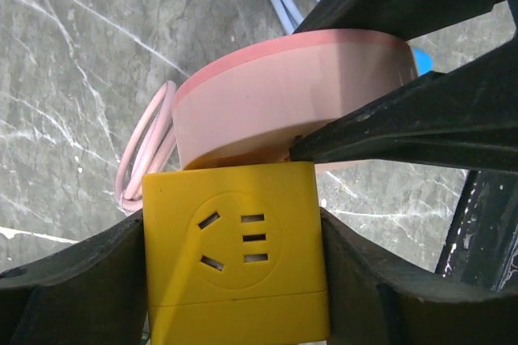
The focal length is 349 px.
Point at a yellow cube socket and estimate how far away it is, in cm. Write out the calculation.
Position in the image: (237, 249)
Opposite edges: (146, 266), (322, 251)
Size in pixels = sqrt((322 - 146)^2 + (266 - 251)^2) = 177 px
Real size ≈ 5.7 cm
Depth = focal length * real size / size in pixels = 349 * 5.7 / 177 = 11.2 cm
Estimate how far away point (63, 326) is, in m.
0.071
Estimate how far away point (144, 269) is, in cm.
12.1
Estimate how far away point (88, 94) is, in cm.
30.1
